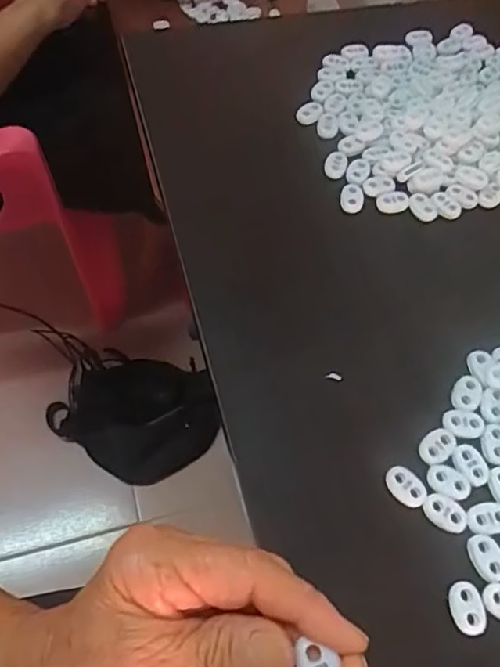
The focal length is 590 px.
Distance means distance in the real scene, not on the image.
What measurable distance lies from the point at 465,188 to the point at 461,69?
0.13 meters

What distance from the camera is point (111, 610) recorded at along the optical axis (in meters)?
0.21

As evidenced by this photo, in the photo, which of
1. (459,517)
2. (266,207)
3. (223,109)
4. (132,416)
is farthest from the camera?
(132,416)

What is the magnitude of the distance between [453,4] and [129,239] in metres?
0.69

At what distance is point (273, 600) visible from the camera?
0.686ft

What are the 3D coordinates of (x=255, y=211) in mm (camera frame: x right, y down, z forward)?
(4, -85, 409)

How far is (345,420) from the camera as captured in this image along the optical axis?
515mm

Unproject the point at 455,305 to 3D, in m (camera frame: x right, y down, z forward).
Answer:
(0.157, -0.021, 0.452)

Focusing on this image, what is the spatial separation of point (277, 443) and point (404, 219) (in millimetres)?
228

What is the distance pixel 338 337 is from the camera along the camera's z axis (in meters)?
0.48

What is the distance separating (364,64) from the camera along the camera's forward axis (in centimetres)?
46.7

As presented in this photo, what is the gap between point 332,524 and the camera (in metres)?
0.54

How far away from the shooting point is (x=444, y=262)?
0.43 meters

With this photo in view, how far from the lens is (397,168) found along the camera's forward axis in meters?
0.41

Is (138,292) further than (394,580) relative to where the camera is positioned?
Yes

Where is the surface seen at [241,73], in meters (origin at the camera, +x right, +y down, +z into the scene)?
(-0.008, -0.228, 0.509)

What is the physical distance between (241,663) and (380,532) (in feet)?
1.16

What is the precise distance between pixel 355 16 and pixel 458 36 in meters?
0.09

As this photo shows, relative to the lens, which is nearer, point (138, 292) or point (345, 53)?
point (345, 53)

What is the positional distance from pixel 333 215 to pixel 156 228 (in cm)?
69.1

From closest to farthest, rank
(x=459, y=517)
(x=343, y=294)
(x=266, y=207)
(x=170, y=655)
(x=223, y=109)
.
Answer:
1. (x=170, y=655)
2. (x=459, y=517)
3. (x=266, y=207)
4. (x=343, y=294)
5. (x=223, y=109)

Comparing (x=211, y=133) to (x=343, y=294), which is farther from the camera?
(x=211, y=133)

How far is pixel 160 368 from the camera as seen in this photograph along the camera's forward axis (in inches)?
41.85
